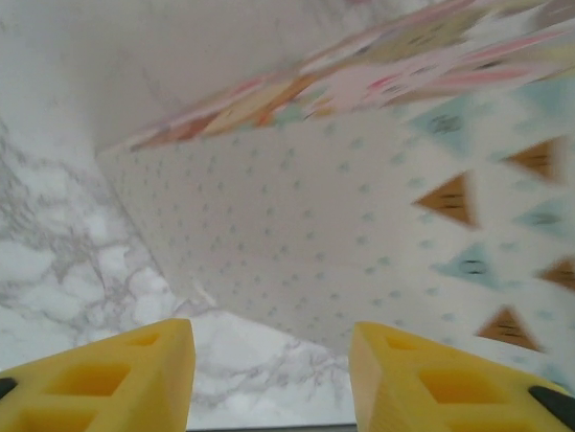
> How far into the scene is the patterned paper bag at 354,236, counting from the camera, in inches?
The patterned paper bag at 354,236 is at a depth of 5.4 in.
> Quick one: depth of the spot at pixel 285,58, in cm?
In this image, the depth of the spot at pixel 285,58 is roughly 36.9 cm.
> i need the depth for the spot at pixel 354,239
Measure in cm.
Measured from the camera, the spot at pixel 354,239 is 13.9 cm away.
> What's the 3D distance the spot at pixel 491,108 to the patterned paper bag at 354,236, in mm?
The actual distance between the spot at pixel 491,108 and the patterned paper bag at 354,236 is close to 60 mm.
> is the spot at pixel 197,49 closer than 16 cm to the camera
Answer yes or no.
no
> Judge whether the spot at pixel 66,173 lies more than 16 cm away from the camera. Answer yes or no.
yes
